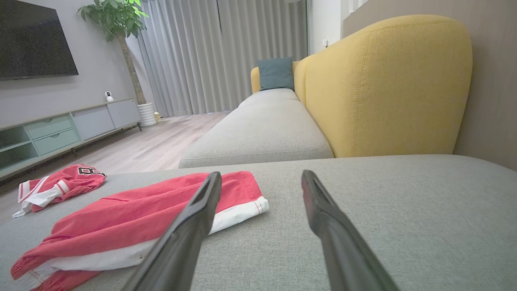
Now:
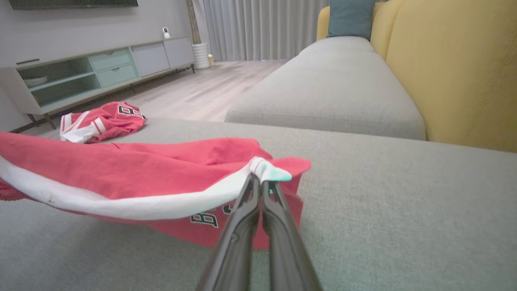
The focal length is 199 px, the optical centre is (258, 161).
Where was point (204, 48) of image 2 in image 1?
[150, 107]
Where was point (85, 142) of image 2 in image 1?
[48, 203]
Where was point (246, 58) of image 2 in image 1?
[193, 112]
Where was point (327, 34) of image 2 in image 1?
[260, 88]
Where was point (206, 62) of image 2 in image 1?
[153, 119]
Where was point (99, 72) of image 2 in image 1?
[37, 141]
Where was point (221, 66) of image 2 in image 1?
[169, 122]
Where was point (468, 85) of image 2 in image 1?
[345, 118]
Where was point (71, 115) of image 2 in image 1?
[29, 182]
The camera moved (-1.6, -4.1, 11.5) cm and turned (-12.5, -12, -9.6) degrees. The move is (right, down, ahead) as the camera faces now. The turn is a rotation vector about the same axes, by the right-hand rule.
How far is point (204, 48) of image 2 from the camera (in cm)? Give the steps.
In image 1: (150, 107)
Lens distortion: small
With the camera's turn undone = (150, 107) rotated by (12.5, 12, 9.6) degrees = (206, 49)
Parallax in x = 206 − 204 = 2 px, too small to triangulate
Estimated depth ≈ 315.0 cm
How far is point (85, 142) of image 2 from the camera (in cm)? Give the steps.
In image 1: (48, 203)
Lens distortion: too large to triangulate
Estimated depth ≈ 39.4 cm
